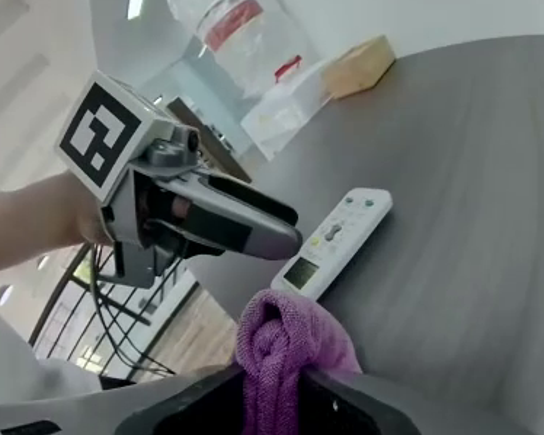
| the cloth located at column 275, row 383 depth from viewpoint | 80 mm. |
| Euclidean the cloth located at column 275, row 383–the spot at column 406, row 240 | 148 mm. |
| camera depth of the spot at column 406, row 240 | 163 mm. |
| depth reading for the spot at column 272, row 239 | 147 mm. |
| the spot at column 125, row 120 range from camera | 113 mm. |
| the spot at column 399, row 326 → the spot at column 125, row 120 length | 213 mm. |
